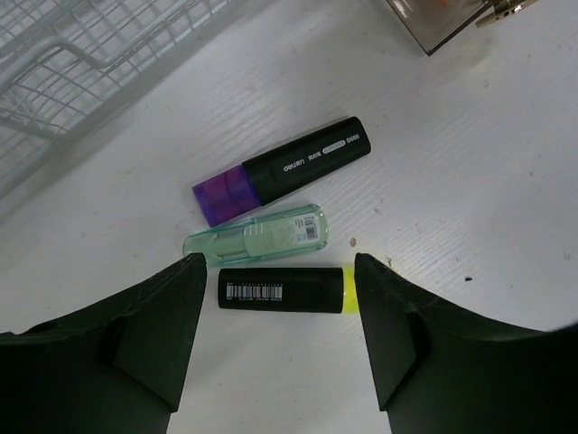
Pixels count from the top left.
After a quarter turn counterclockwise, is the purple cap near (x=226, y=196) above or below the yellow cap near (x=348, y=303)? below
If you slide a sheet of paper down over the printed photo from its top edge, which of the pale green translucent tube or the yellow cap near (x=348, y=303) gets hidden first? the pale green translucent tube
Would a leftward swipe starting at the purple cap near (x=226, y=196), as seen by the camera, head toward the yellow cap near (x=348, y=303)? no
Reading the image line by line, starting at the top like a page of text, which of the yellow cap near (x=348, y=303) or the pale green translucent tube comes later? the yellow cap
